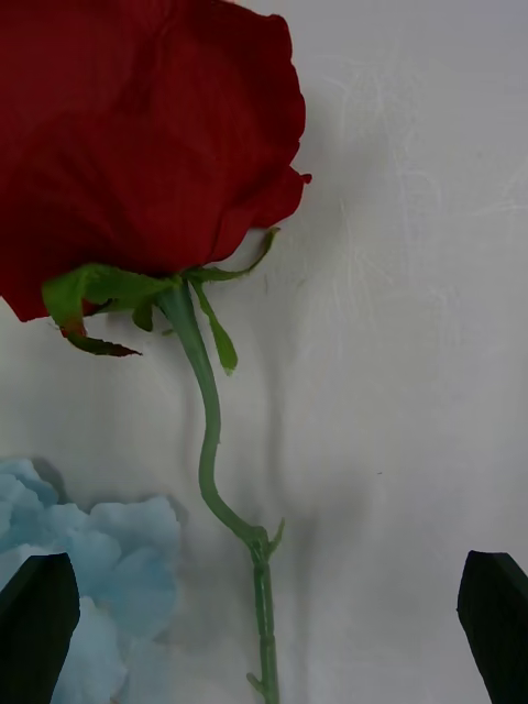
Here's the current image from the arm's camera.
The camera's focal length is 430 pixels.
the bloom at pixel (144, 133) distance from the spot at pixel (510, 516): 160 mm
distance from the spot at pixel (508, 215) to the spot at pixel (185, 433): 126 mm
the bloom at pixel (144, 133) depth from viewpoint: 81 mm
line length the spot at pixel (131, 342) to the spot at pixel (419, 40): 128 mm
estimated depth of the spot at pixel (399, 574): 156 mm
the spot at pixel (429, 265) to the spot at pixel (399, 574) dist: 110 mm
